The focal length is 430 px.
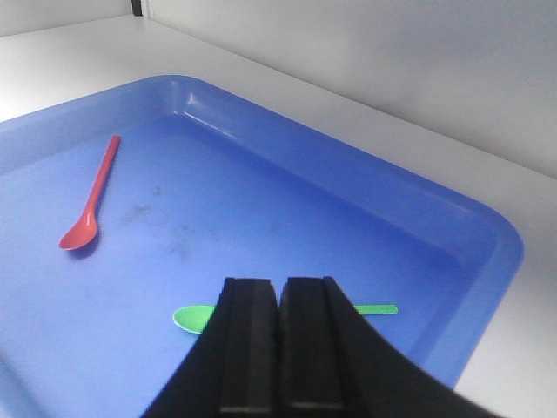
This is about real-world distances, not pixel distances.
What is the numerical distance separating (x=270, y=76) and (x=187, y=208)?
26.8 cm

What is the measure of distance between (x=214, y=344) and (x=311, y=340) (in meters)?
0.019

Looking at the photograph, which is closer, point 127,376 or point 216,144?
point 127,376

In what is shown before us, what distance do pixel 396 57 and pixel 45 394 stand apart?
0.383m

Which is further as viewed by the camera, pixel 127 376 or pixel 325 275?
pixel 325 275

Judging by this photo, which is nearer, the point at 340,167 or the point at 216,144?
the point at 340,167

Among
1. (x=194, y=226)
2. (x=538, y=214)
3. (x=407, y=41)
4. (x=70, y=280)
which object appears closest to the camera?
(x=70, y=280)

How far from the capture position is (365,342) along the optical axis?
0.269 ft

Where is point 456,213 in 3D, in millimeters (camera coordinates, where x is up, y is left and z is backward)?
(-11, -109, -270)

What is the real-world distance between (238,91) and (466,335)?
1.118 feet

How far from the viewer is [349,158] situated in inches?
12.16

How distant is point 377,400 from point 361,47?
0.422 meters

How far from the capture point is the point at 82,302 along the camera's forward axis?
22.1 centimetres

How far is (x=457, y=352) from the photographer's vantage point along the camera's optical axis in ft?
0.612

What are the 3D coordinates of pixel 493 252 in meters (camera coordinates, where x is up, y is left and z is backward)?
(-0.032, -0.120, -0.245)

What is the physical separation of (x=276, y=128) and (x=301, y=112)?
9.8 centimetres

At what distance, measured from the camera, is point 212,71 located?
498mm

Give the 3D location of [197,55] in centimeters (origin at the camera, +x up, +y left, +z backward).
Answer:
(17.6, 10.1, -53.9)

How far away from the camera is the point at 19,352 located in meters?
0.196

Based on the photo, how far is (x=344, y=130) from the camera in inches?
16.11

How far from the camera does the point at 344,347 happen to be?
0.080 m

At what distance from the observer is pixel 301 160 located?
12.99 inches

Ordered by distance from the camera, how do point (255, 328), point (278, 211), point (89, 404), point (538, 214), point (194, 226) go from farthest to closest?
1. point (538, 214)
2. point (278, 211)
3. point (194, 226)
4. point (89, 404)
5. point (255, 328)
